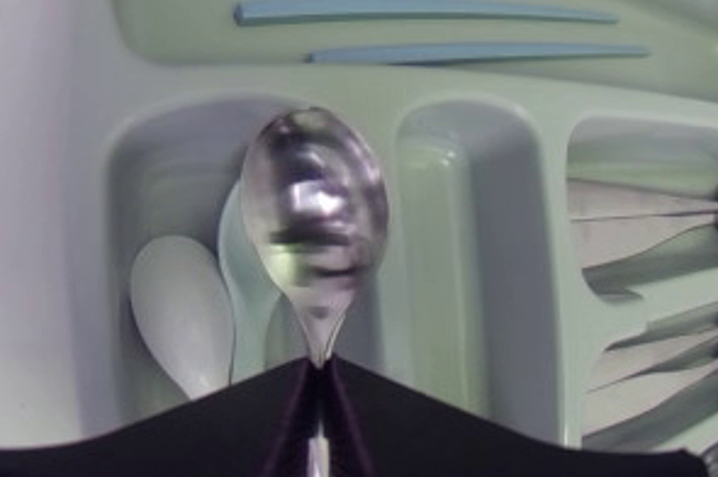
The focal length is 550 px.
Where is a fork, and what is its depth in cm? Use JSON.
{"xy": [626, 390], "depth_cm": 19.2}
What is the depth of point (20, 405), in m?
0.129
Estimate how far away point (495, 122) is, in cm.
14.0
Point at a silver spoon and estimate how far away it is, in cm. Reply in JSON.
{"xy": [312, 188], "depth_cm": 10.6}
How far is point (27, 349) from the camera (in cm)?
13.2
